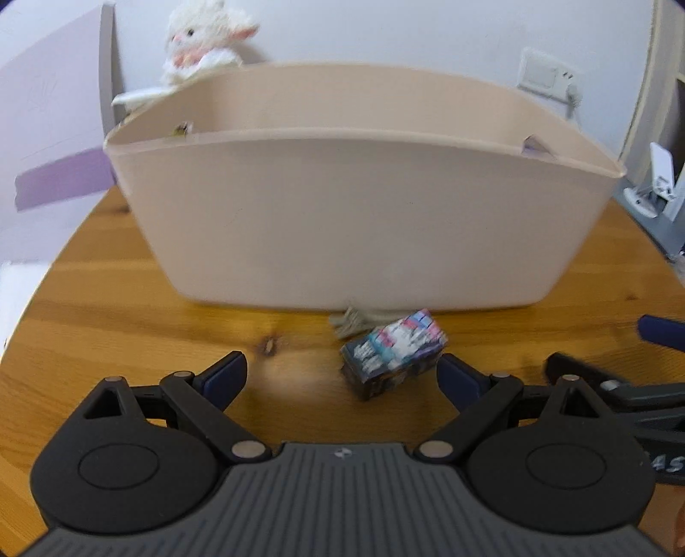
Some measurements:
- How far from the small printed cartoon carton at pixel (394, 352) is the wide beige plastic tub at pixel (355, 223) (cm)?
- ~6.4 cm
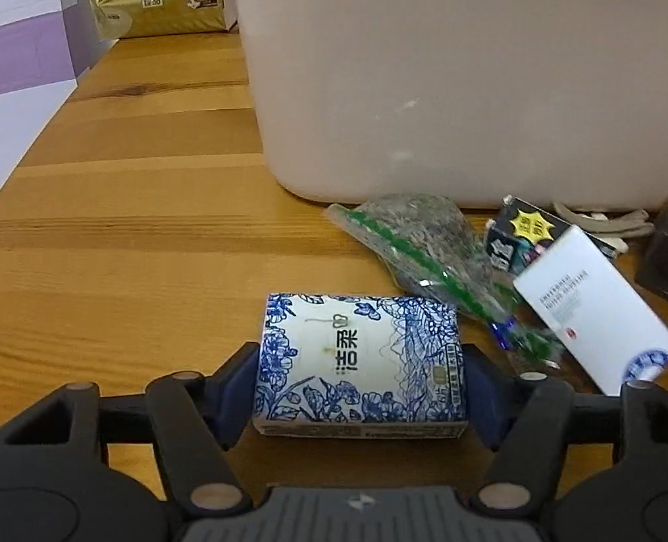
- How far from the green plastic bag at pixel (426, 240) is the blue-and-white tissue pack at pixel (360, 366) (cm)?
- ~5.1 cm
